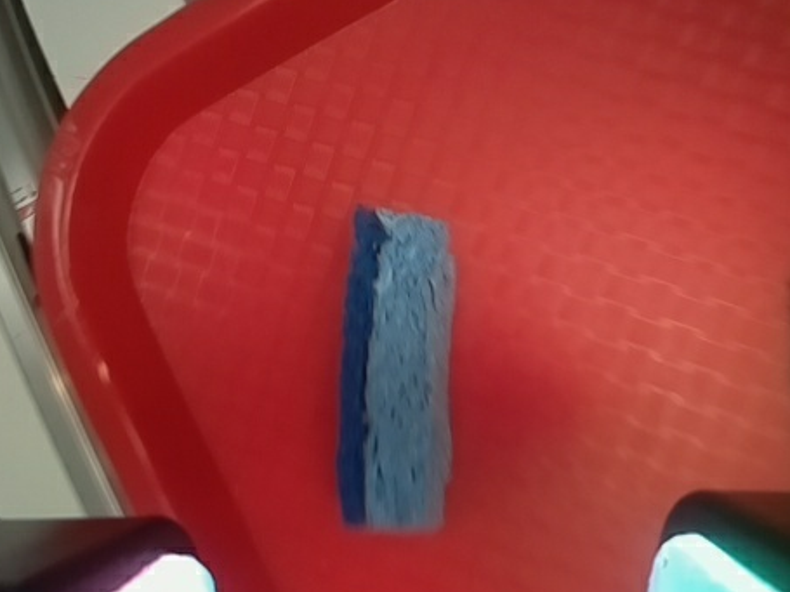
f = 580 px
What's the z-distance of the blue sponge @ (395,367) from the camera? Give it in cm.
11.9cm

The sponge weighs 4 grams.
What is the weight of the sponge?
4 grams

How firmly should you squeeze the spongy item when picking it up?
Gently, since it looks soft and compressible.

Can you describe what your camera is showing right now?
I see a blue sponge with a darker blue layer along one side, resting on a red tray with a textured surface and a raised rim. Pale and metallic-looking surfaces show beyond the tray on the left. The dark tips of my gripper are visible in the two bottom corners.

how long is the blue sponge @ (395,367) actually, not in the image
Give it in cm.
6.5cm

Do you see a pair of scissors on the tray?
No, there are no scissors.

